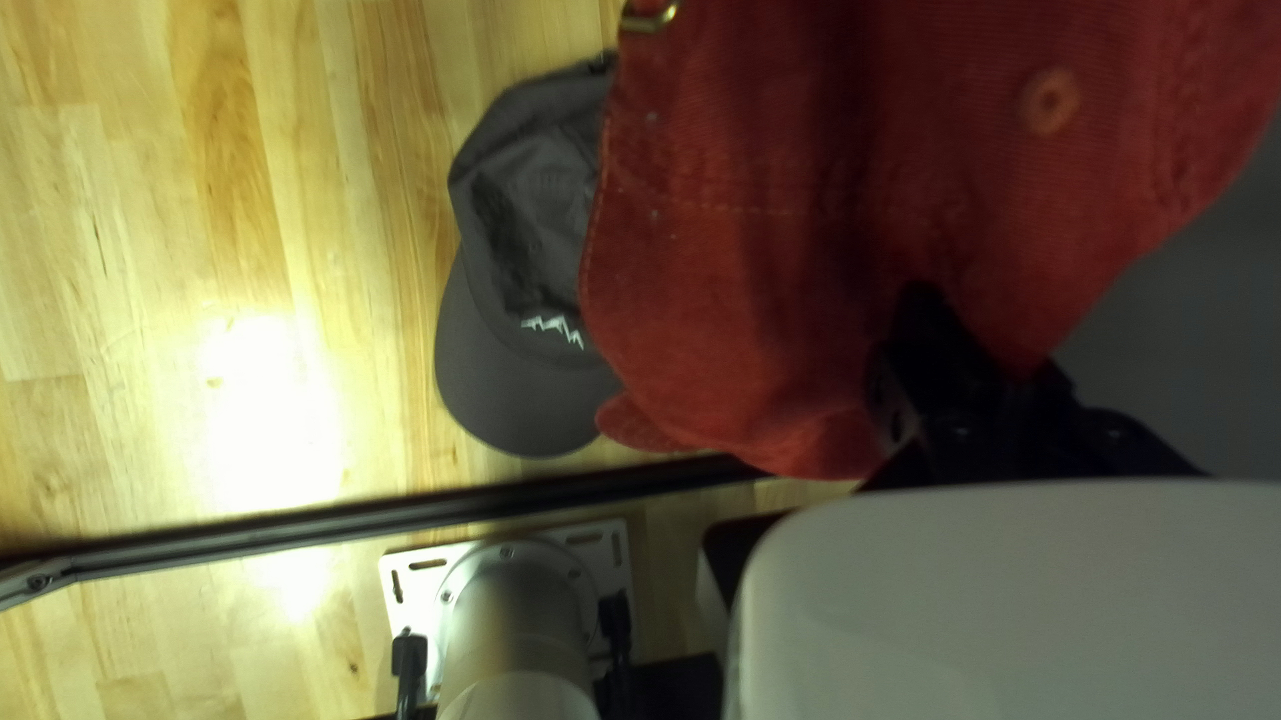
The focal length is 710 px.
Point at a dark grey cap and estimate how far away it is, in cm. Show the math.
Location: (527, 381)
Edges: (520, 85), (530, 456)
Size in pixels = √((530 - 520)² + (456 - 85)²) = 371 px
Actual size ≈ 25.8 cm
Distance from the camera = focal length × actual size / size in pixels = 710 × 25.8 / 371 = 49.4 cm
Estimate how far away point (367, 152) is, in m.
0.476
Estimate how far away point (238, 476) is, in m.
0.502
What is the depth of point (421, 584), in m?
0.533
